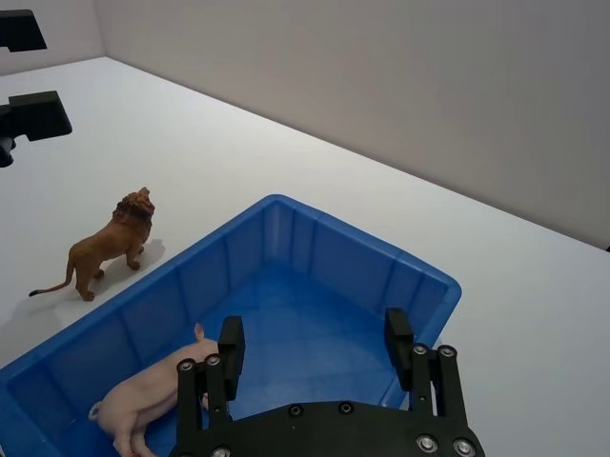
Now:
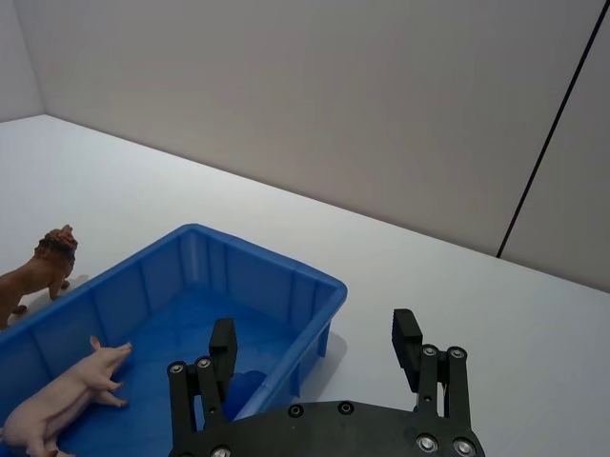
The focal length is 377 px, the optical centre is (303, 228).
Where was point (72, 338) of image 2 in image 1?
[157, 317]
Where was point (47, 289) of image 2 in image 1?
[124, 255]
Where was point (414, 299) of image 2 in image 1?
[515, 295]
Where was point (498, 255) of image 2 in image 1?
[608, 248]
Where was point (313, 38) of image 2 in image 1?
out of view
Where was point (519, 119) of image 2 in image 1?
out of view
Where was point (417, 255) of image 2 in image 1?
[516, 242]
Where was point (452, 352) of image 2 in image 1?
on the gripper
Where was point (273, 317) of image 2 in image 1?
[360, 304]
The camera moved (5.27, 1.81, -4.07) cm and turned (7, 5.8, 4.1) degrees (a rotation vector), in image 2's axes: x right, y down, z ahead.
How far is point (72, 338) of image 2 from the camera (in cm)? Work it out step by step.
Match in image 1: (157, 317)
Lens distortion: small
Corrected for the turn = (157, 317) rotated by (-7, -5.8, -4.1) degrees = (113, 386)
Shift in y = 386 − 338 = 48 px
Pixels from centre = 386 − 228 = 158 px
Depth = (focal length × move down − pixels from centre × move ahead) ÷ shift = (377 × 1.81 − 158 × (-4.07)) ÷ 48 = (682.37 − (-643.06)) ÷ 48 = 1325.43 ÷ 48 = 27.6 cm
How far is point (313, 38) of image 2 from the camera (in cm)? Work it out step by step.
Match in image 1: out of view, so can't triangulate
Depth by eye ≈ 49.2 cm
